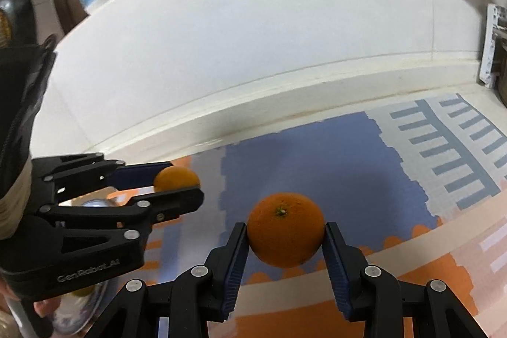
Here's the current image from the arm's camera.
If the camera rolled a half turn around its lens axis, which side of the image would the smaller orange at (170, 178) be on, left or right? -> right
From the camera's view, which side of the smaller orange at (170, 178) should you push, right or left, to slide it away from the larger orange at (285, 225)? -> right
